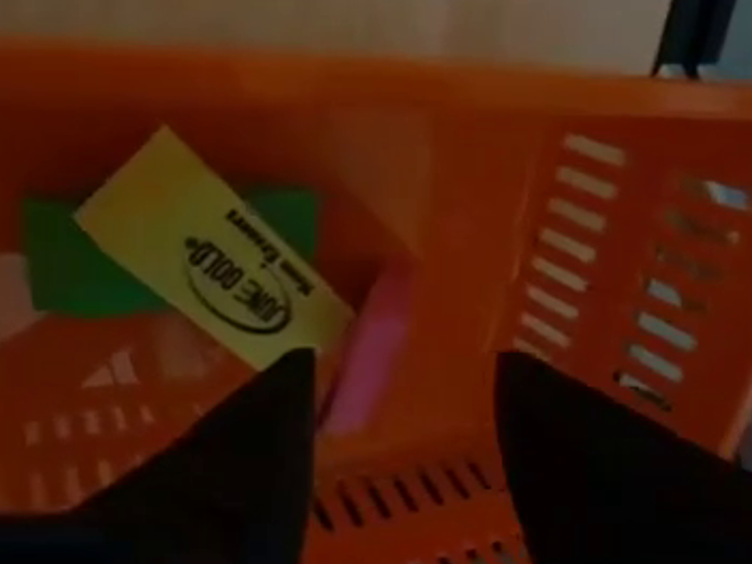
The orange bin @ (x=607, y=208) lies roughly 5.9 centimeters from the fingertips.
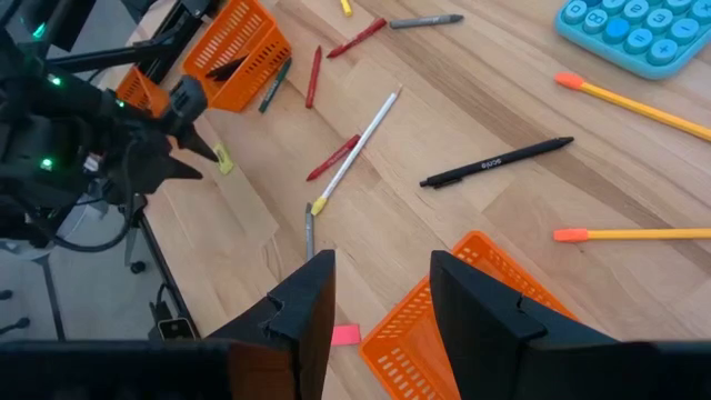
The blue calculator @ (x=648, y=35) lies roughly 33.0 centimeters from the fingertips.
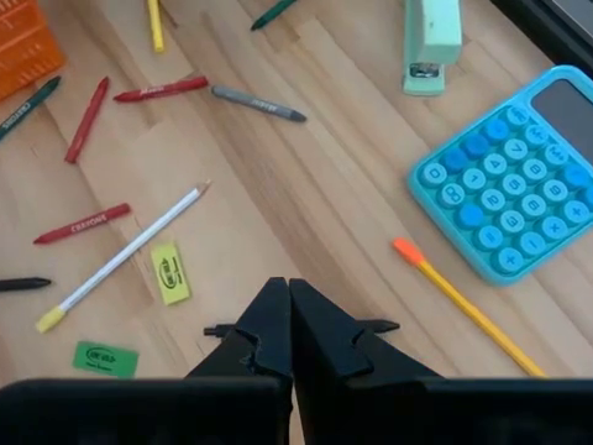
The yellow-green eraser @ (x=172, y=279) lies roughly 22.4 centimeters from the fingertips.
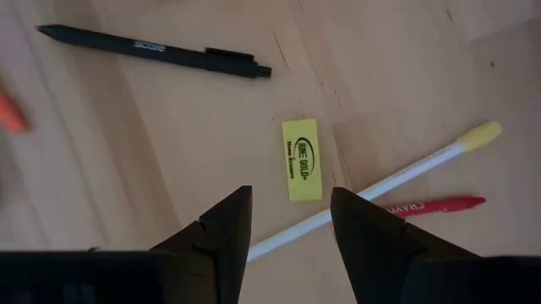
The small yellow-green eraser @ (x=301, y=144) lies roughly 6.0 centimeters from the fingertips.
